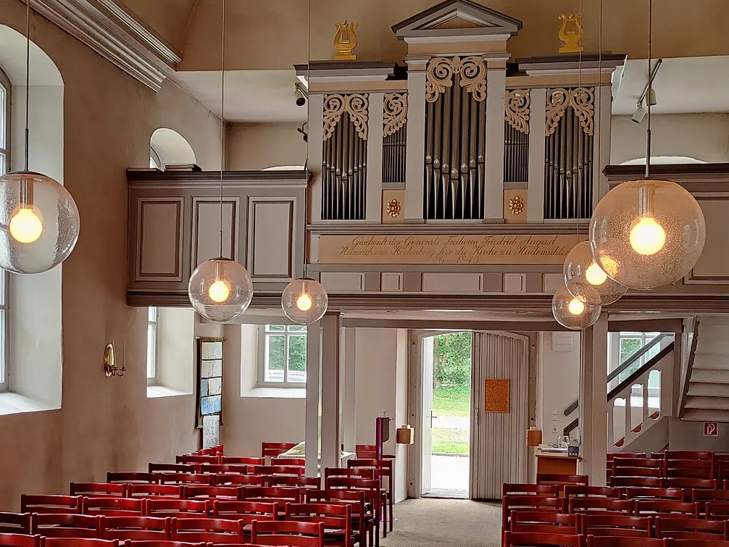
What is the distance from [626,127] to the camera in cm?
1596

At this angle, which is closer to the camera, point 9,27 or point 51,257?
point 51,257

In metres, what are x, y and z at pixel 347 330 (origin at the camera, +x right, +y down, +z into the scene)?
(-0.24, 0.79, 14.63)

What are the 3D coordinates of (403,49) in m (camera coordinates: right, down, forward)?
(0.46, -2.70, 13.08)

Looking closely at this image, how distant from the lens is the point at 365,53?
43.0 ft

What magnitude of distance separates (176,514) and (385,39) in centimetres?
710

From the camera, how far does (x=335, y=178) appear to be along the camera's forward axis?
1205 centimetres

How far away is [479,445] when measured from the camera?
55.0 ft

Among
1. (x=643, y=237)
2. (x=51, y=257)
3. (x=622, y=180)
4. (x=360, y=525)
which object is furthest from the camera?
(x=622, y=180)

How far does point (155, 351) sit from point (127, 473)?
124 inches

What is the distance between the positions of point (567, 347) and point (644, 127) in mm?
3457

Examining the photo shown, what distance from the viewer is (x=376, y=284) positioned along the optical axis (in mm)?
11850

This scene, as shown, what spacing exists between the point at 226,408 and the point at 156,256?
15.8ft

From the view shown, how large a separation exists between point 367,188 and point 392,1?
8.31ft

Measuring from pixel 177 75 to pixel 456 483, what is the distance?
27.5 ft

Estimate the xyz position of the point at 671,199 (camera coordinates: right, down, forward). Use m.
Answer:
(1.25, -0.30, 4.40)

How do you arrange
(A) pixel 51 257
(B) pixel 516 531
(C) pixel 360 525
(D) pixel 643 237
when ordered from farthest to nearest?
(C) pixel 360 525
(B) pixel 516 531
(A) pixel 51 257
(D) pixel 643 237

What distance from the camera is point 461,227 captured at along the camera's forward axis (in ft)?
38.6

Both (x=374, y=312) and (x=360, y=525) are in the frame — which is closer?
(x=360, y=525)

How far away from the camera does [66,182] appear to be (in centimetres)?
1078

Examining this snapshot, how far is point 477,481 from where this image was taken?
54.8ft

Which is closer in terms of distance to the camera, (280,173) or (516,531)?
(516,531)

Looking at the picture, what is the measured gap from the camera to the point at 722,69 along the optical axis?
1320 cm
